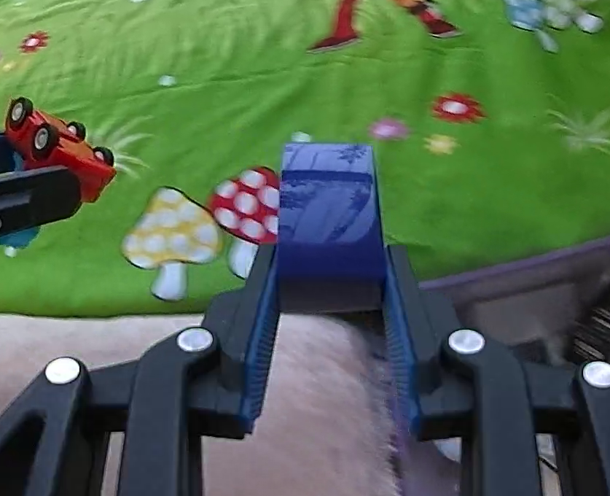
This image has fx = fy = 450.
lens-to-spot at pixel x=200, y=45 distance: 12.8 in
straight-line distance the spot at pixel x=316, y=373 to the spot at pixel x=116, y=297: 5.2 in
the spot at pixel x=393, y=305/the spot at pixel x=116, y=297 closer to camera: the spot at pixel x=393, y=305
